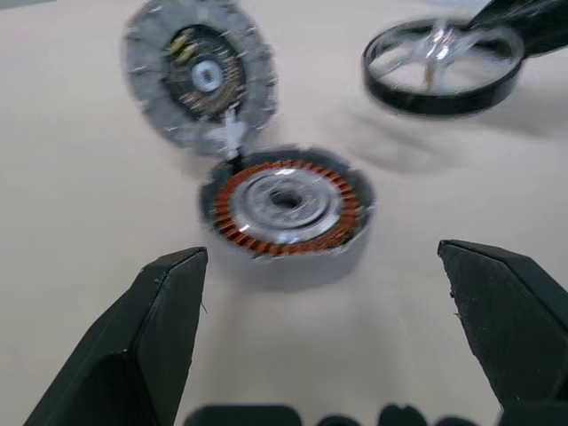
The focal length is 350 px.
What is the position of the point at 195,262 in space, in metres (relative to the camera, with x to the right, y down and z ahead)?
(-0.024, 0.013, 0.095)

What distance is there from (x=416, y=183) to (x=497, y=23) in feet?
0.322

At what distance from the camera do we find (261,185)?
16.9 cm

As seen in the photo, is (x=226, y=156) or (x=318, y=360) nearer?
(x=318, y=360)

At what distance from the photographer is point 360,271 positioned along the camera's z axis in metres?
0.158

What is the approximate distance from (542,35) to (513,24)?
17mm

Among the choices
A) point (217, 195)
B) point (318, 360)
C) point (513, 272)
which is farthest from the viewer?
point (217, 195)

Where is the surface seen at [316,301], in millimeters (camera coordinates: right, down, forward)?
(14, 36, 147)

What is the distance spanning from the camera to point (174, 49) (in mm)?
163

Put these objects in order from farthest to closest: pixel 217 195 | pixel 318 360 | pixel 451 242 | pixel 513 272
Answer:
pixel 217 195 > pixel 318 360 > pixel 451 242 > pixel 513 272

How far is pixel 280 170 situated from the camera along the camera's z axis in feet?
0.583

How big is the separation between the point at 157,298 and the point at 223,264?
8.7 centimetres

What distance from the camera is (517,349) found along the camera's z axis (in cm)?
7.0

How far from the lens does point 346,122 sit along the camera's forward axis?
0.244 m

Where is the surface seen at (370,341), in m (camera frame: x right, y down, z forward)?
(0.033, 0.049, 0.135)

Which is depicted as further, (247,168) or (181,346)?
(247,168)

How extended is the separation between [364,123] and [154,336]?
0.700 feet

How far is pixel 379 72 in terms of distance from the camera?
0.203 metres

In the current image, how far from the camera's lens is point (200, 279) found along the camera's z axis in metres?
0.099

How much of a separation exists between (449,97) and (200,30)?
12.7 cm

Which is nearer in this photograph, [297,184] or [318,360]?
[318,360]

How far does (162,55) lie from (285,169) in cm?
7.8

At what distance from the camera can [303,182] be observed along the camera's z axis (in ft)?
0.569
